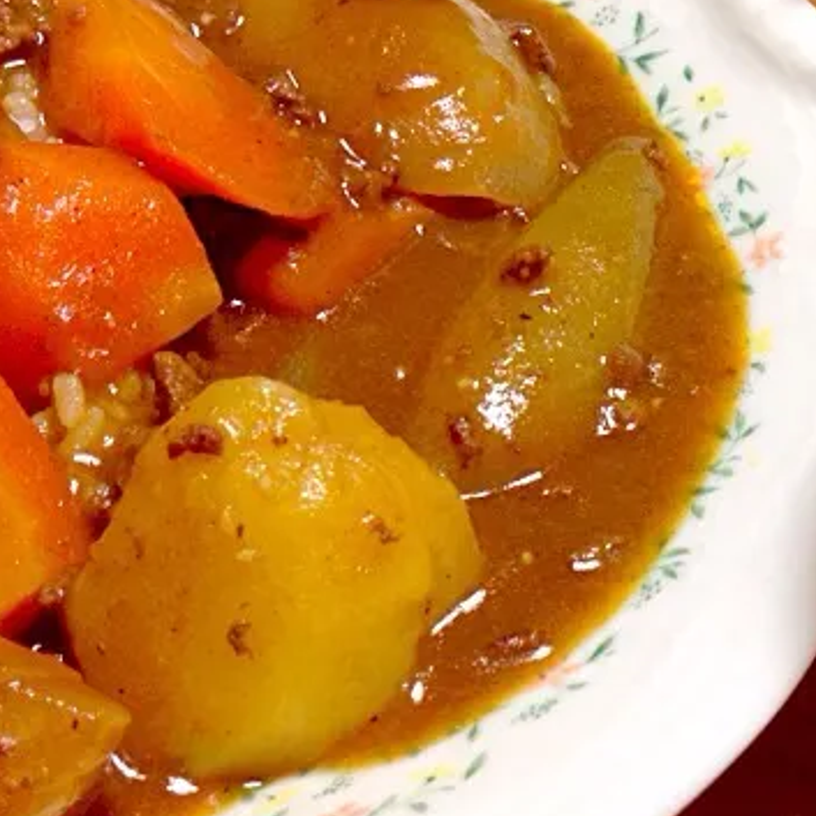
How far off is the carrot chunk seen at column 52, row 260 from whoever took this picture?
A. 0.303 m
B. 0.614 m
A

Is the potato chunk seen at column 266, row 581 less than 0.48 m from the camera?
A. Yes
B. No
A

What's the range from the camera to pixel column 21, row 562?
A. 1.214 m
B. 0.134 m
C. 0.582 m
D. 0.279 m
D

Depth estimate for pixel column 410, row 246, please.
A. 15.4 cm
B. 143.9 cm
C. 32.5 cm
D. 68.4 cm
C

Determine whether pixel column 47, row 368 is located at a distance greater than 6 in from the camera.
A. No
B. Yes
B

